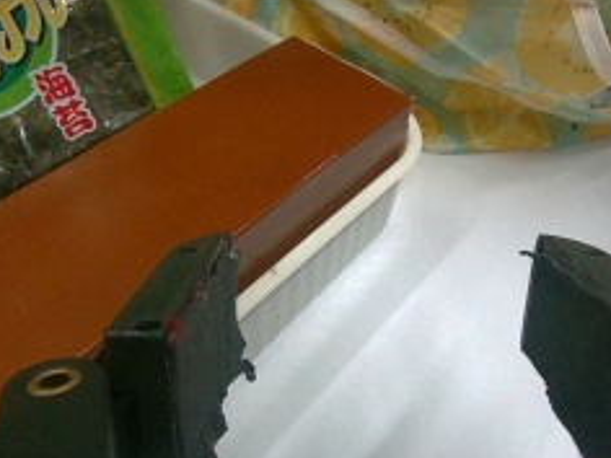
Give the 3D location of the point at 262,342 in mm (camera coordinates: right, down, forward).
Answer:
(-13, 35, 169)

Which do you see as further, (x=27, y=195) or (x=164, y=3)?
(x=164, y=3)

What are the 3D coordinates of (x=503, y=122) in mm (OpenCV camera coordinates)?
(82, -44, 231)

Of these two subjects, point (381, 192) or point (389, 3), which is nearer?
point (381, 192)

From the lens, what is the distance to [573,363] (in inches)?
3.34

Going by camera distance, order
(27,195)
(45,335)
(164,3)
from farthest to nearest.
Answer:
(164,3) → (27,195) → (45,335)

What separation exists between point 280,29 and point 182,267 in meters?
0.162

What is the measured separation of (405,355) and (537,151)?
0.123 m

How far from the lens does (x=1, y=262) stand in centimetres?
12.0

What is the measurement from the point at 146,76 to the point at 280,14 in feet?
0.226

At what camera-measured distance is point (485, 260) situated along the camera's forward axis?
204 mm

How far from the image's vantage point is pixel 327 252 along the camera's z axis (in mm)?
170

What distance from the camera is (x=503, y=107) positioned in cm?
22.3

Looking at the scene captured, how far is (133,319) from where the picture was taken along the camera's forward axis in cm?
7.0

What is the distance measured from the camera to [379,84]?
171 millimetres

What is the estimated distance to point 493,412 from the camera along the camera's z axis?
0.542ft

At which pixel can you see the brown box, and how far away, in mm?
(68, 260), 122 mm

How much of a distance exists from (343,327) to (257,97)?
0.252 ft
